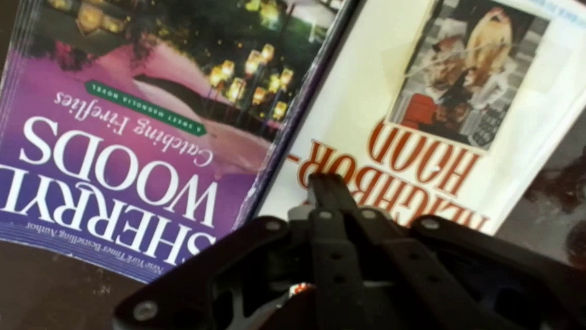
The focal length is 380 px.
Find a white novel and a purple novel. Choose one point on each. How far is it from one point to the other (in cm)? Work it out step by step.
White novel: at (422, 104), depth ≈ 17.1 cm
Purple novel: at (160, 120), depth ≈ 17.9 cm
Gap in the image plane ≈ 12.1 cm
Depth gap = 17.9 − 17.1 = 0.8 cm
Straight-line distance = √(gap in the image plane² + depth gap²) = √(12.1² + 0.8²) = 12.1 cm
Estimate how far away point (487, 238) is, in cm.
11.3
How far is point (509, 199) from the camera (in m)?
0.184
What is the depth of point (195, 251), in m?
0.198
